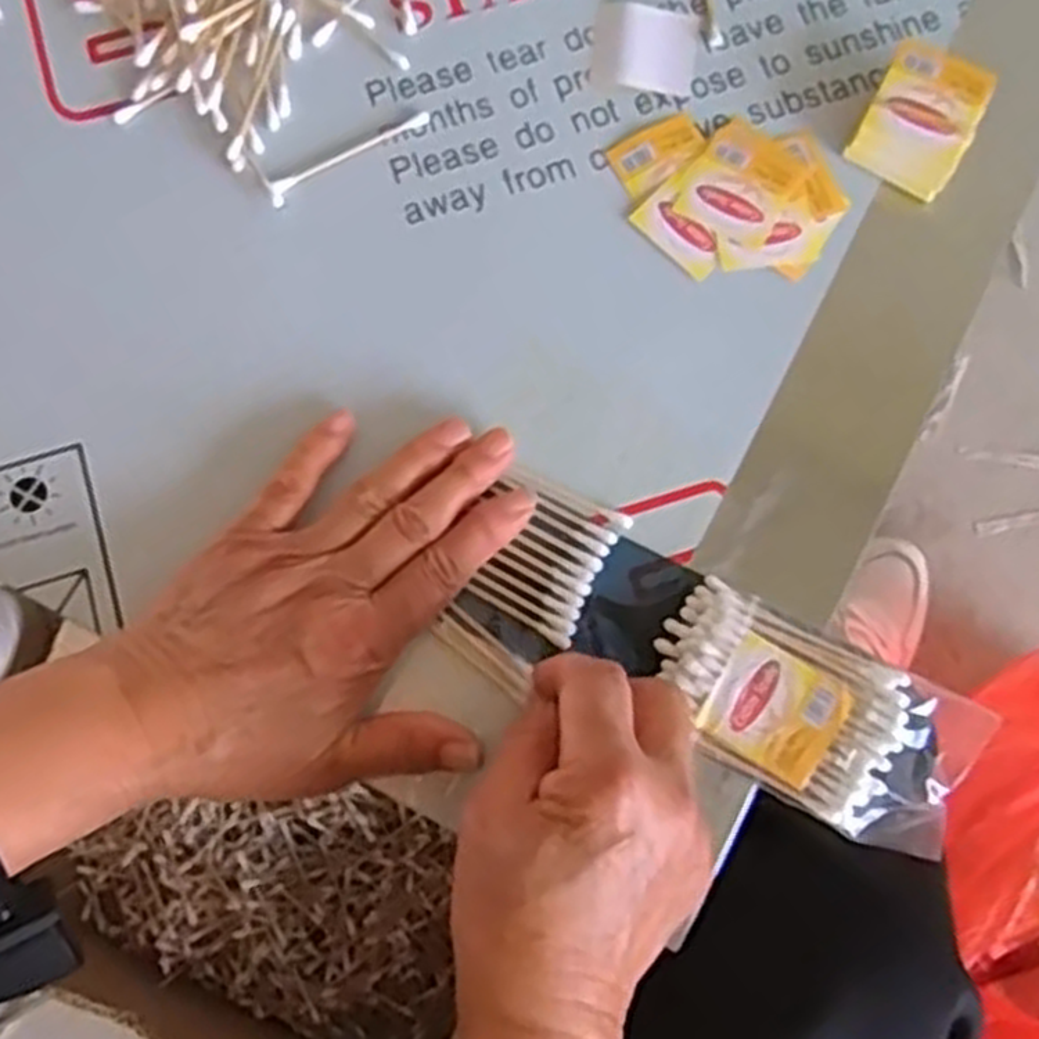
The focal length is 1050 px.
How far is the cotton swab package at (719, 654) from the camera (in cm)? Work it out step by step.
Opposite edges: (479, 567), (966, 774)
Real span ≈ 19.2 cm
Apparent span = √((966 - 479)² + (774 - 567)²) = 529 px
Distance from the camera = focal length · real span / apparent span = 1050 · 19.2 / 529 = 38.1 cm
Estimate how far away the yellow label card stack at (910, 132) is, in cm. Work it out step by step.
Opposite edges: (955, 55), (888, 184)
Real span ≈ 5.8 cm
Apparent span = √((955 - 888)² + (184 - 55)²) = 145 px
Distance from the camera = focal length · real span / apparent span = 1050 · 5.8 / 145 = 42.0 cm
